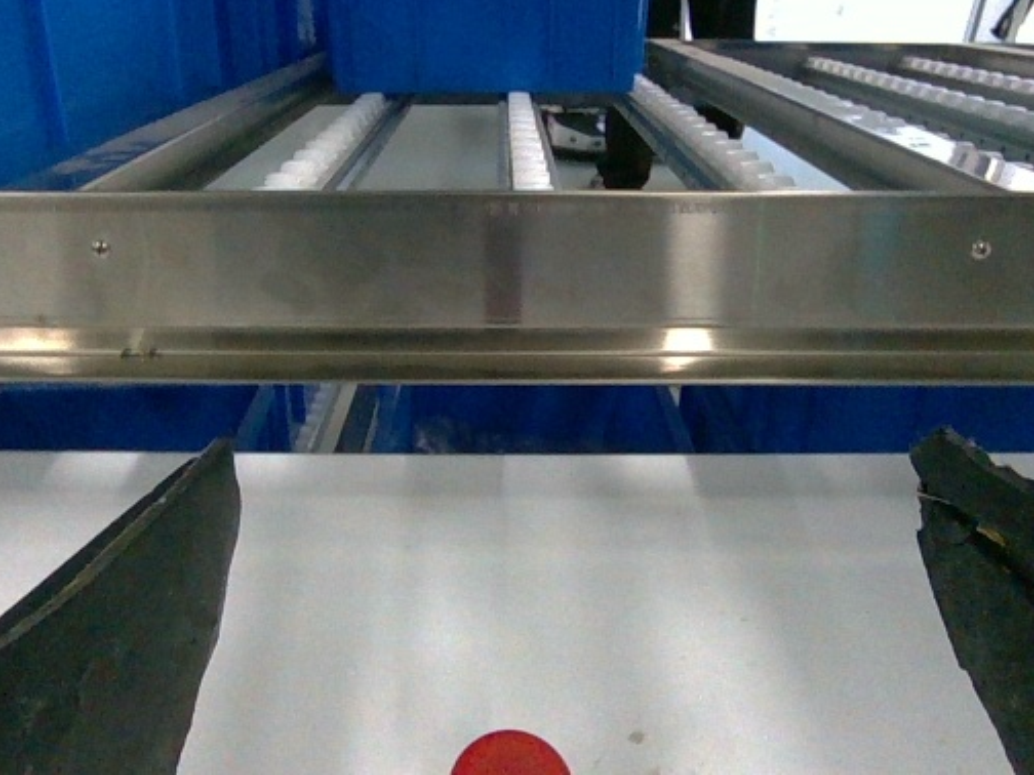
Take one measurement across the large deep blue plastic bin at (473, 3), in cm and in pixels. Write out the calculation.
Physical size ≈ 32.0 cm
Endpoints: (325, 3), (645, 3)
Size in pixels = 645 − 325 = 320 px
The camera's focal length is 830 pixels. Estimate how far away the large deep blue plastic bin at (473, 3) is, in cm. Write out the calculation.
Distance from the camera = focal length × physical size ÷ size in pixels = 830 × 32.0 ÷ 320 = 83.0 cm
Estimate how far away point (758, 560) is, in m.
0.413
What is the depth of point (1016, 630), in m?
0.083
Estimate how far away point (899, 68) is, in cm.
125.6
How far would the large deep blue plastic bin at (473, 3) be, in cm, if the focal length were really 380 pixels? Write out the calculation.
Distance from the camera = focal length × physical size ÷ size in pixels = 380 × 32.0 ÷ 320 = 38.0 cm
